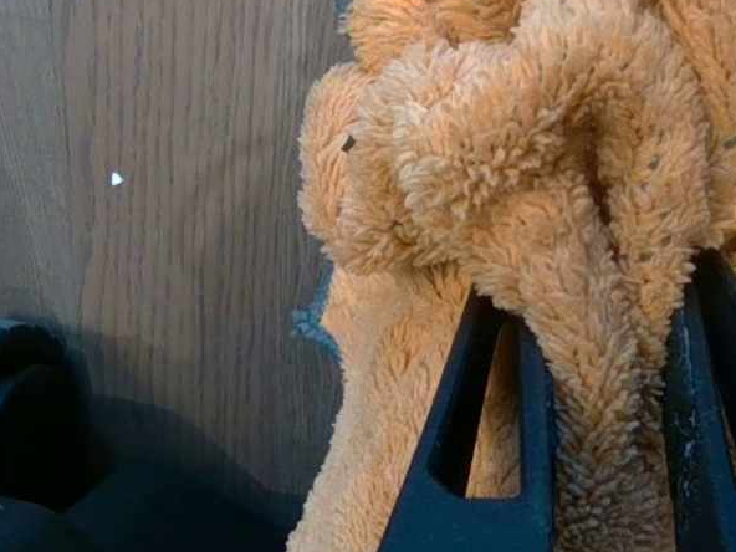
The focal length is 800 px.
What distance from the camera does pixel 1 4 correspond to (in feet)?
1.393

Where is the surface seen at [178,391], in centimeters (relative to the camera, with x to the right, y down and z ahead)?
(-10.5, 6.6, 49.1)

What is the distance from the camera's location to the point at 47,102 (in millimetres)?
439

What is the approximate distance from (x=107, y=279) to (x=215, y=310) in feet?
0.202

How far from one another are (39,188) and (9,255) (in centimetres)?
4.8

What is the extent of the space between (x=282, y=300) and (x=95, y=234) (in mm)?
105

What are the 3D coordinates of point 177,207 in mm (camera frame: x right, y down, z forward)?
(-95, -36, 442)

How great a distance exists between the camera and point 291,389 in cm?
46.8

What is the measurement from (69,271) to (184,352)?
75 mm

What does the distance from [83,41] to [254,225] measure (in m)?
0.117

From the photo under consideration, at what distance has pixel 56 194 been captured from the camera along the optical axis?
1.508 feet

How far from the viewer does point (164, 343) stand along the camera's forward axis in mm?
479

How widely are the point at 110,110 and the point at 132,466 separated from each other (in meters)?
0.200

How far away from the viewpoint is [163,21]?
15.88 inches

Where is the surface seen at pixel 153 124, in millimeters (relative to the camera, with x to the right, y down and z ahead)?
(-103, -75, 426)

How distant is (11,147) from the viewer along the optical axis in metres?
0.456

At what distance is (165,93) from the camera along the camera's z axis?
418mm

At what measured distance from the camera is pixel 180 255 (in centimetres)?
45.3
